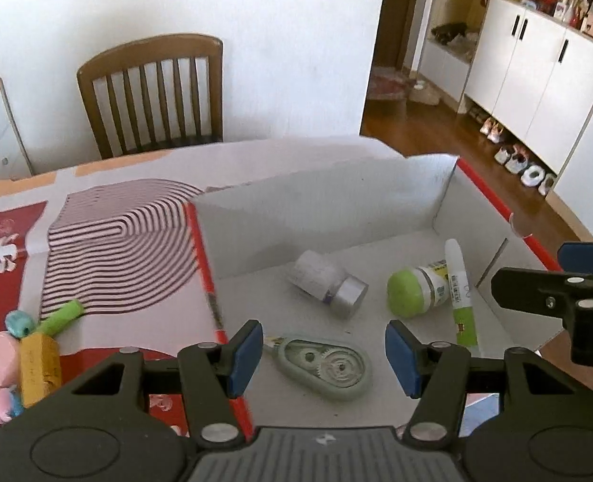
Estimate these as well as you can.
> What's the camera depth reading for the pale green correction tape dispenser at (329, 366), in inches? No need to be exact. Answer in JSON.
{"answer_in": 11}
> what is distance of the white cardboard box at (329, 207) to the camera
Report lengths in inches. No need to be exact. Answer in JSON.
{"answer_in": 14}
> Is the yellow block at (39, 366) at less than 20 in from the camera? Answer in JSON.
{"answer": true}
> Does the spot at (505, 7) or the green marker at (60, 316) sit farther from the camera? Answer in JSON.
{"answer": "spot at (505, 7)"}
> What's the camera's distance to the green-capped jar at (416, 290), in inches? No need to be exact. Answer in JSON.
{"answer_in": 12}
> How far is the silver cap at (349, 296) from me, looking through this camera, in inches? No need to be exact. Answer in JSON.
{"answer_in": 12}
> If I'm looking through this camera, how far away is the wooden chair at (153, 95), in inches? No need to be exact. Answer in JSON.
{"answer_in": 40}
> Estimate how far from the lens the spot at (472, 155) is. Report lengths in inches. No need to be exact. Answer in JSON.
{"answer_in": 79}
